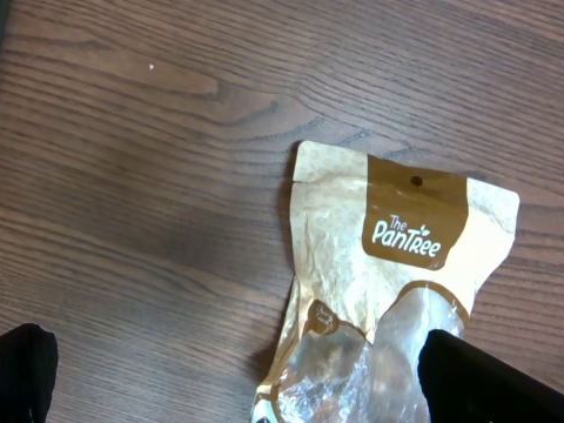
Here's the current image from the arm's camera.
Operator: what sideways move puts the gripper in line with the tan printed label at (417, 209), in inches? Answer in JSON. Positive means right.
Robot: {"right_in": 4.4}
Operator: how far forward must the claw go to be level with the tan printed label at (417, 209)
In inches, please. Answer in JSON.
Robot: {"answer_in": 5.3}
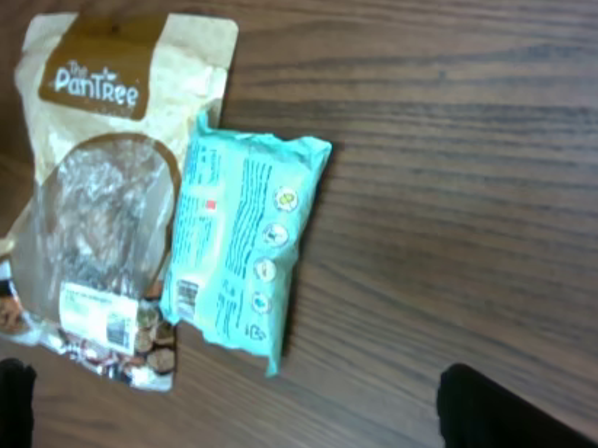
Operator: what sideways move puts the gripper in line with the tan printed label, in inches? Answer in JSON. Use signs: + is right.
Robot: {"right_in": -3.5}
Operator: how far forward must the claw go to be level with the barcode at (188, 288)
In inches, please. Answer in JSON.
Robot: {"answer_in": 6.0}
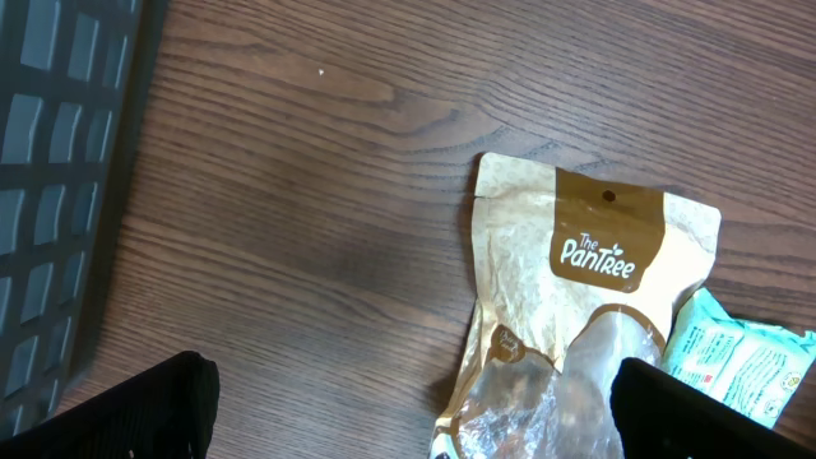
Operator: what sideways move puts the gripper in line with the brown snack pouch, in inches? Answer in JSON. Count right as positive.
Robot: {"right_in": 4.0}
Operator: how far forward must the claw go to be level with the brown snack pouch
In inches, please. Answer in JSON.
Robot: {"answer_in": 5.1}
